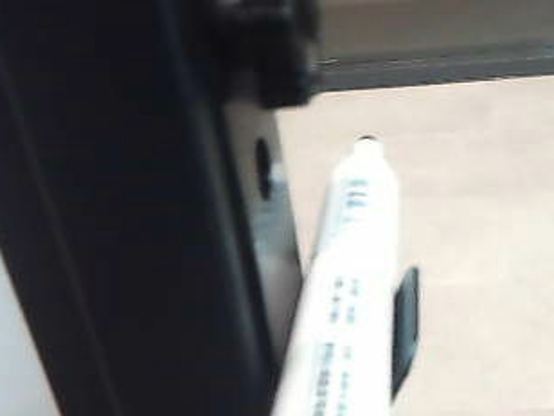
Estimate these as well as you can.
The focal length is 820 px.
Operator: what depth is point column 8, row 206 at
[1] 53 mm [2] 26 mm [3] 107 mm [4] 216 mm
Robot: [3] 107 mm
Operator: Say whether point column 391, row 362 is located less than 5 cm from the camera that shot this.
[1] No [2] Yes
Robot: [1] No
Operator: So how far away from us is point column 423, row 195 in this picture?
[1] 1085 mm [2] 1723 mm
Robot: [2] 1723 mm
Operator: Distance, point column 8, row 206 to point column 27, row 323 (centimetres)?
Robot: 2.2 cm
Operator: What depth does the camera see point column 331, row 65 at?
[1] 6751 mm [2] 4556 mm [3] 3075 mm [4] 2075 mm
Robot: [4] 2075 mm
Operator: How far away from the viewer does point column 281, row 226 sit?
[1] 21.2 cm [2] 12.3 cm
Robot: [2] 12.3 cm
